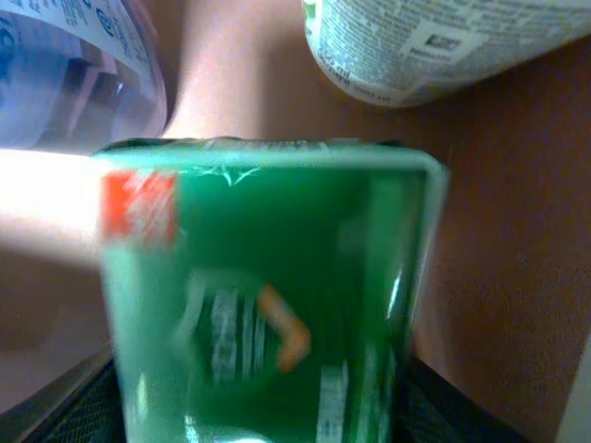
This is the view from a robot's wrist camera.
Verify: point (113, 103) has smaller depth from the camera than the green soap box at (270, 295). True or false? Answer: false
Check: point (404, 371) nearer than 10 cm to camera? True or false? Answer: true
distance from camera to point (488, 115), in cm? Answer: 12.3
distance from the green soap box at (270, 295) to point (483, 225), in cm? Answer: 7.9
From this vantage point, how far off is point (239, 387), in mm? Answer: 62
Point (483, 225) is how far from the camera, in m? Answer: 0.115
